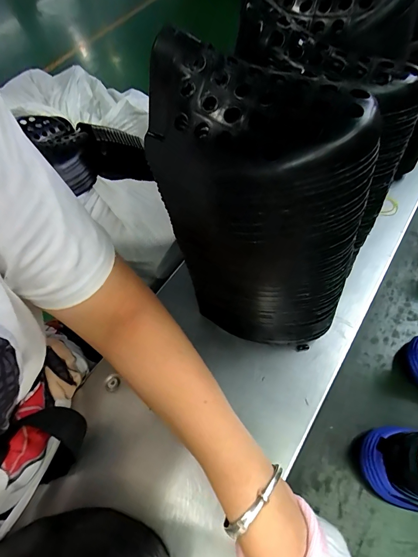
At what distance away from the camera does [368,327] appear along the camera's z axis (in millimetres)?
418

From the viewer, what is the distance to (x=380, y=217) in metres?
0.477

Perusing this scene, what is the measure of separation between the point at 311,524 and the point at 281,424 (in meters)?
0.111

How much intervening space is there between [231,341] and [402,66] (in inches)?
11.94

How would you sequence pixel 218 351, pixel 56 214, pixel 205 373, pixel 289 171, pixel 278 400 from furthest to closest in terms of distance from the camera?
pixel 218 351, pixel 278 400, pixel 205 373, pixel 56 214, pixel 289 171

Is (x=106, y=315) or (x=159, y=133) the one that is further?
(x=106, y=315)

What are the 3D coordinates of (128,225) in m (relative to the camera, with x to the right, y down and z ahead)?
(-0.119, -0.078, 0.482)

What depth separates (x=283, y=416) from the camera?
34.7 cm

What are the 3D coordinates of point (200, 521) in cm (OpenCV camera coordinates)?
(-0.7, 22.4, 29.9)

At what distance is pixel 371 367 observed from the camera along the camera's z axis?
395mm

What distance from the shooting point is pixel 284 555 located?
214 mm

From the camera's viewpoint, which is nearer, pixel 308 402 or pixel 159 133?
pixel 159 133

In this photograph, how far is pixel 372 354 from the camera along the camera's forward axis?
400 millimetres

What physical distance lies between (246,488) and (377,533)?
0.192 m

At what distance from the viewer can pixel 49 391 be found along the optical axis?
34.3cm

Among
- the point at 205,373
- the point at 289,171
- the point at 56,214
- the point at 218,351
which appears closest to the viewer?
the point at 289,171

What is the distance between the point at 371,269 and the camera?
0.446 meters

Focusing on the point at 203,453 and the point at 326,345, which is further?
the point at 326,345

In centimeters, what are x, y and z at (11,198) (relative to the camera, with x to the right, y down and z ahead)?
(-11.9, -4.8, 19.6)

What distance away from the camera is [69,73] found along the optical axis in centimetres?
72.7

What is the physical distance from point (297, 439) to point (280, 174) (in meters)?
0.269

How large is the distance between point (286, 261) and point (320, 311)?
3.78 inches

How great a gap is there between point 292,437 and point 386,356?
160 millimetres
